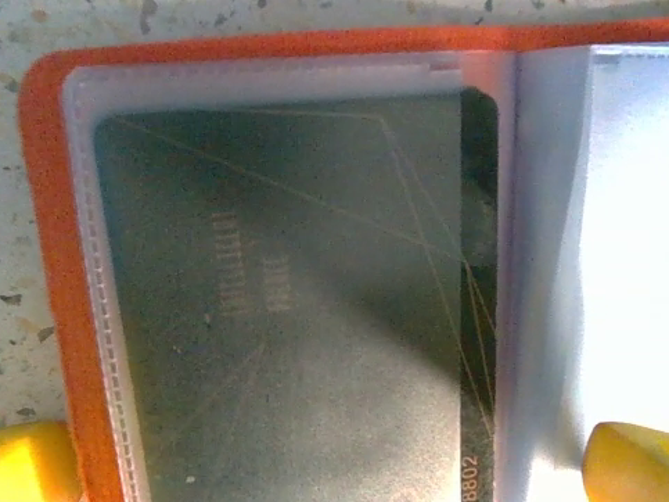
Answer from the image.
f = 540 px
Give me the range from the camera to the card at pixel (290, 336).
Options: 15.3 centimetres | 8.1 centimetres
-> 8.1 centimetres
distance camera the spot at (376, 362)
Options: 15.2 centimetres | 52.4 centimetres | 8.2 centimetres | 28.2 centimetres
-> 8.2 centimetres
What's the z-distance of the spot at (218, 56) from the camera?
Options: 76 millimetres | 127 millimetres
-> 76 millimetres
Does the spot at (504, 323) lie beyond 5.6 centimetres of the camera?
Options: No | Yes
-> Yes
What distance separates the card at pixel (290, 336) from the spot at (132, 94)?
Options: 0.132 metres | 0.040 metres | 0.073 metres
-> 0.040 metres
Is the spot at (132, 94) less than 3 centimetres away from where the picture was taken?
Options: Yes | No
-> No
